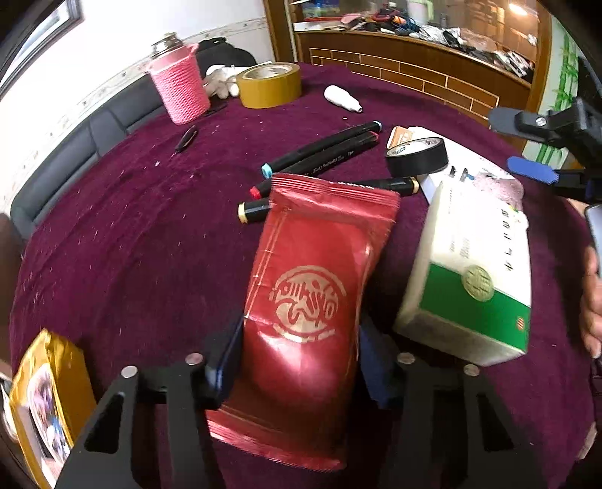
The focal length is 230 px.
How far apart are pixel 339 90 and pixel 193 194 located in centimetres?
24.0

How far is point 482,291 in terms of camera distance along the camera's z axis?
82mm

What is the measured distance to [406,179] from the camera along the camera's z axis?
16.4 cm

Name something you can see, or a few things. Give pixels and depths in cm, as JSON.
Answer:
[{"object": "markers", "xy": [323, 154], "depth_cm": 19.7}, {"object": "red packet", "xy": [312, 301], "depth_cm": 10.0}]

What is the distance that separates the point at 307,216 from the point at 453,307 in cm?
8.7

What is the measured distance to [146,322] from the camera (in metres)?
0.142

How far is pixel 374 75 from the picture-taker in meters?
0.738

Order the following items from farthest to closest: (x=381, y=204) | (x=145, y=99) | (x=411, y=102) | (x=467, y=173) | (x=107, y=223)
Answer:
(x=145, y=99), (x=411, y=102), (x=107, y=223), (x=467, y=173), (x=381, y=204)

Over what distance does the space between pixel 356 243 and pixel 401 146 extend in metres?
0.126

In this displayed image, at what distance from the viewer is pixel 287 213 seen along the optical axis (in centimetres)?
12.5

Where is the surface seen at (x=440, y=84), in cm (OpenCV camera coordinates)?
(51.1, -61.7, 55.6)

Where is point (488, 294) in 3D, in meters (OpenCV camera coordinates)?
(0.088, 0.019, 0.081)

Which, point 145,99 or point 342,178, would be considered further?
point 145,99

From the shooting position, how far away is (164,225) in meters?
0.193

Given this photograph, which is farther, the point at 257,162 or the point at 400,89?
the point at 400,89

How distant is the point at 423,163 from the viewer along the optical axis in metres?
0.147

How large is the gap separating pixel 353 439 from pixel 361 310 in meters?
0.074

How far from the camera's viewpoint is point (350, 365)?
92mm
